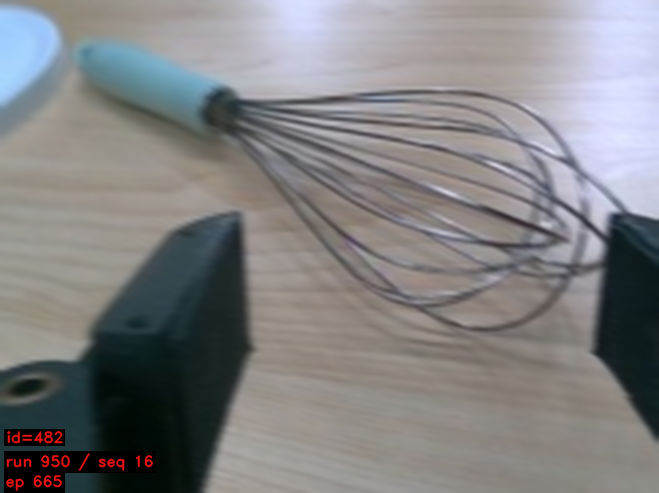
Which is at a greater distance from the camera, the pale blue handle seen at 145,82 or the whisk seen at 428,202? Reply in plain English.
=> Probably the pale blue handle.
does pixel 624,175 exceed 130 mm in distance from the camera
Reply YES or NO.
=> YES.
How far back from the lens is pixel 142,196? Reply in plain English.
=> Maybe 256 mm.
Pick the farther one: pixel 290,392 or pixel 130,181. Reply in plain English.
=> Pixel 130,181 sits farther back.
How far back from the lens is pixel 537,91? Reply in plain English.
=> Depth: 269 mm.
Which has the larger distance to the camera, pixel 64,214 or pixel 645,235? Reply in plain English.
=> My answer is pixel 64,214.
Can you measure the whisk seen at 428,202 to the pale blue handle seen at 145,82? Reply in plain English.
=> 140 mm
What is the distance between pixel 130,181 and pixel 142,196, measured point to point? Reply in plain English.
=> Roughly 14 mm.
